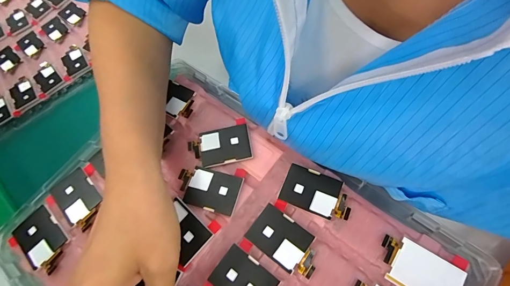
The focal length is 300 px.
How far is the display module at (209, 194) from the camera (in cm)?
26.4
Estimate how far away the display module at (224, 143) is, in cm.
28.2
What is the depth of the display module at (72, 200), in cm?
27.7
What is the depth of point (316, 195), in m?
0.250
